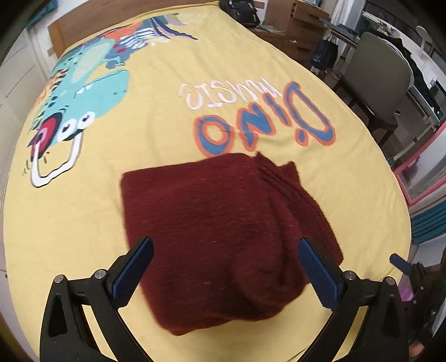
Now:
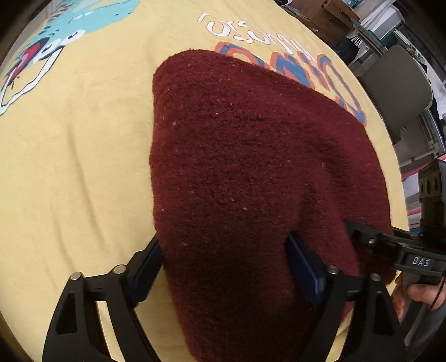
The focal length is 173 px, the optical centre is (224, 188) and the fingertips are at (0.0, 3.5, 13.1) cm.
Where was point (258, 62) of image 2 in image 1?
[225, 129]
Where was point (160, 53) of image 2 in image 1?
[157, 140]
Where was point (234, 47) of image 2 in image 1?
[207, 120]
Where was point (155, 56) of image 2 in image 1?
[155, 144]
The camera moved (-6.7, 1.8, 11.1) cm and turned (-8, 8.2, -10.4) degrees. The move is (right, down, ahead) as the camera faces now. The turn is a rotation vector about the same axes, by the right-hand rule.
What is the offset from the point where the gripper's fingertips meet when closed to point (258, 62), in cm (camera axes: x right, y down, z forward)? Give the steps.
Same point in image 1: (225, 129)
Lens distortion: too large to triangulate
Depth by eye ≈ 20.0 cm
Right of the camera ≈ 5.0 cm
Down from the camera ≈ -18.6 cm
Offset = (right, down, depth) - fingertips = (5.0, -18.6, 20.0) - (0.0, 3.5, 13.1) = (5.0, -22.1, 6.9) cm
Between the fingers? no
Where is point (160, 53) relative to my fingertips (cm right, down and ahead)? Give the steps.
Same point in image 1: (157, 140)
Lens distortion: too large to triangulate
Depth by eye ≈ 16.1 cm
Right of the camera ≈ -8.4 cm
Down from the camera ≈ -17.7 cm
Offset = (right, down, depth) - fingertips = (-8.4, -17.7, 16.1) - (0.0, 3.5, 13.1) = (-8.4, -21.2, 3.0) cm
Between the fingers? no
